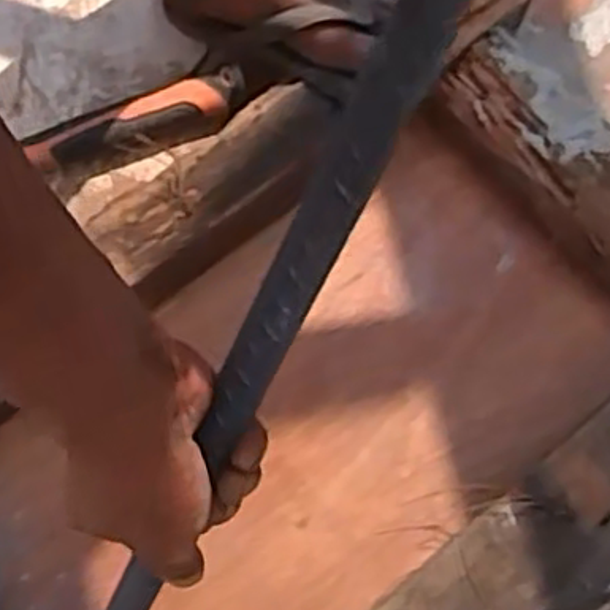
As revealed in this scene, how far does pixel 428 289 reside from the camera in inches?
30.74

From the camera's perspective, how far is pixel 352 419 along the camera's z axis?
0.731 metres

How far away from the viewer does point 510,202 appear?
0.790 meters

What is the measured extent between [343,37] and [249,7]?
0.076m

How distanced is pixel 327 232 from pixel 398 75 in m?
0.060

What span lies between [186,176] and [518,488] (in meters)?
0.326

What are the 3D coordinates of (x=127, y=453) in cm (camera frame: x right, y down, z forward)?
(-6.7, 5.6, 35.8)

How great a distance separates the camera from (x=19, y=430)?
0.706m

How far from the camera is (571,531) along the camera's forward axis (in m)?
0.643

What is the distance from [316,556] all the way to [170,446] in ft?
1.118

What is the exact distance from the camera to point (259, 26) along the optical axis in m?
0.771

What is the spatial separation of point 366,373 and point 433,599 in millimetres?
197

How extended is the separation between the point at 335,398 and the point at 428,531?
0.123 m

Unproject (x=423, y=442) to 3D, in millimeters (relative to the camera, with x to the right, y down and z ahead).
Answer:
(87, 102, 717)

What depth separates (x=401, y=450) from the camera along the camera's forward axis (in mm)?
714

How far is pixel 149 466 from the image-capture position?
36.5 centimetres

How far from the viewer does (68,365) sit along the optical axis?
336 millimetres

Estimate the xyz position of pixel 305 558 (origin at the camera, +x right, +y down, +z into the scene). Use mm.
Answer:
(0, 180, 680)

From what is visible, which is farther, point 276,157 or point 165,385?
point 276,157
